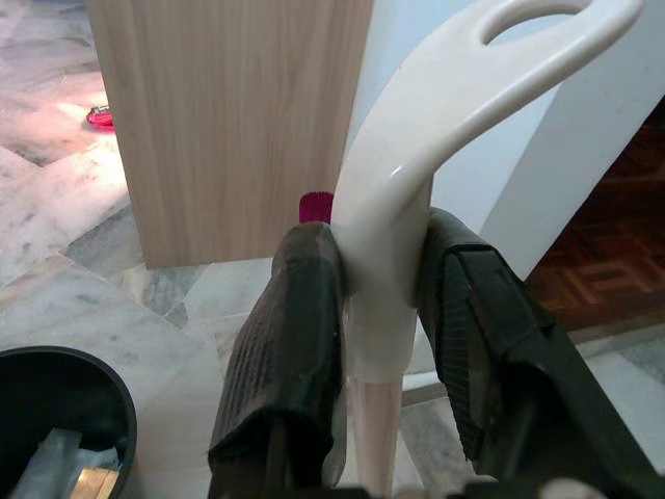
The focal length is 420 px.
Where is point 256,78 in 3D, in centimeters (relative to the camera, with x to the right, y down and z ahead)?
(-13.8, -29.2, 73.4)

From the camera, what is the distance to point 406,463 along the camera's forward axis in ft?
2.492

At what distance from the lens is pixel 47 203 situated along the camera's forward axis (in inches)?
42.76

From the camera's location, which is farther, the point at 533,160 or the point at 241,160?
the point at 241,160

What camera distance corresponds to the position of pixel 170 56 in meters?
0.674

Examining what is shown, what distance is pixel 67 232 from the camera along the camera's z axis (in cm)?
102.6

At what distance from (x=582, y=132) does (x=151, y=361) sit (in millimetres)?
810

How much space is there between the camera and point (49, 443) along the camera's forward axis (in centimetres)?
62.1

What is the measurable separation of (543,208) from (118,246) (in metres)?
0.937

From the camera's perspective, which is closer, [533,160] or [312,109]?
[533,160]

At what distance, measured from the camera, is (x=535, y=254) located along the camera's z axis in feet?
1.787

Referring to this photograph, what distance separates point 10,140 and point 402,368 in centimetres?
152.4

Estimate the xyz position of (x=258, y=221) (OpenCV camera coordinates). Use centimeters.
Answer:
(-17.5, -5.2, 96.3)

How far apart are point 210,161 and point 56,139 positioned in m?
0.768

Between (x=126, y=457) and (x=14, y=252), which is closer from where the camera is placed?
(x=126, y=457)

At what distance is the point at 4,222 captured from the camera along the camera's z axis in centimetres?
102.0

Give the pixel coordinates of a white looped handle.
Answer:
[437,126]

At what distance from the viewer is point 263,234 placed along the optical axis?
99.7 cm
